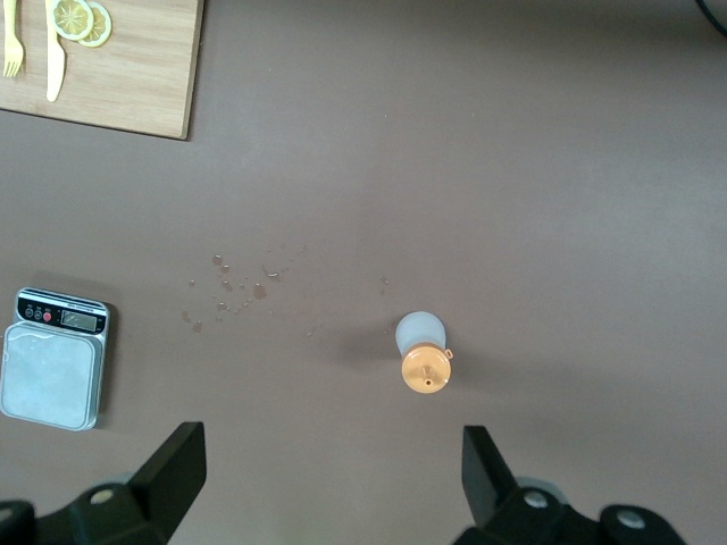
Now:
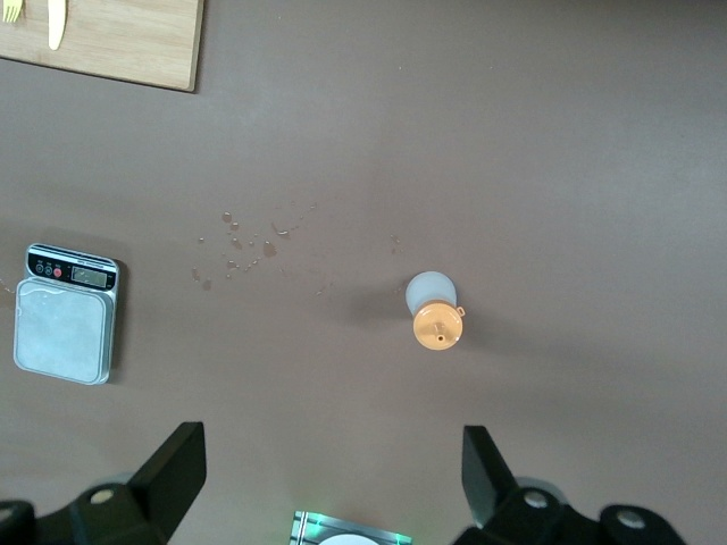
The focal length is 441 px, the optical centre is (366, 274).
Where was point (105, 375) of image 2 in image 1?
[92, 420]
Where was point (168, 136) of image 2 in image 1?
[161, 182]
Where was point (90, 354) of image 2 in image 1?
[77, 399]
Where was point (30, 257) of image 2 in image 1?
[20, 301]
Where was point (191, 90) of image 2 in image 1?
[184, 138]
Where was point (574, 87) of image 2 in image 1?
[553, 133]
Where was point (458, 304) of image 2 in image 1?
[446, 346]
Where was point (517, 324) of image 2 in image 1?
[507, 362]
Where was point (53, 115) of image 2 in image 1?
[49, 162]
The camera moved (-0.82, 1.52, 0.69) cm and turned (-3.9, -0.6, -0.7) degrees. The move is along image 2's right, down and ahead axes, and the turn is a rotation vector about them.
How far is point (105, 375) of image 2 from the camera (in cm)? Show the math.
In image 1: (92, 420)
Lens distortion: small
Without the rotation = (92, 420) rotated by (3.9, 0.6, 0.7) degrees = (102, 383)
Shift in y = 383 - 375 = 8 px, too small to triangulate
Depth ≈ 67.2 cm
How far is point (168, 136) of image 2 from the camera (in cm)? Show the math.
In image 1: (161, 182)
Lens distortion: small
Without the rotation = (161, 182) rotated by (3.9, 0.6, 0.7) degrees = (165, 148)
Shift in y = 148 - 136 = 12 px
Pixels from centre = 148 - 274 = -126 px
Depth = (focal length × move down - pixels from centre × move ahead) / shift = (441 × 1.52 - (-126) × 0.69) / 12 = (670.32 - (-86.94)) / 12 = 757.26 / 12 = 63.1 cm
